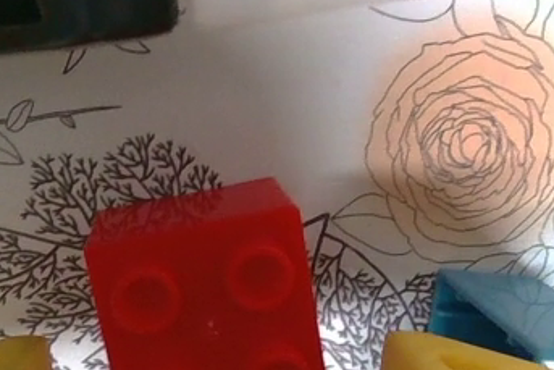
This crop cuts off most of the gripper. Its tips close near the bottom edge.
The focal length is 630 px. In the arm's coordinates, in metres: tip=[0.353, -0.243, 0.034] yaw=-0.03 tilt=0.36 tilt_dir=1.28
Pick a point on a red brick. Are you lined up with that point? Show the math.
Red brick: at (201, 293)
Spot straight below the gripper: (217, 362)
Error right in the image ≈ -0.002 m
Error up in the image ≈ 0.012 m
Image right, in the arm's axes = (cos(yaw), sin(yaw)) = (cos(-0.03), sin(-0.03)) = (1.000, -0.030)
Image up, in the arm's axes = (-sin(yaw), cos(yaw)) = (0.030, 1.000)
Move = error right × image right + error up × image up = -0.002 × (1.000, -0.030) + 0.012 × (0.030, 1.000) = (-0.002, 0.012) m
Target = tip + move = (0.353, -0.243) + (-0.002, 0.012) = (0.351, -0.231) m
Length of the move = √((-0.002)² + 0.012²) = 0.012 m
Lined up (within 0.02 m)? 0.012 < 0.02, so yes
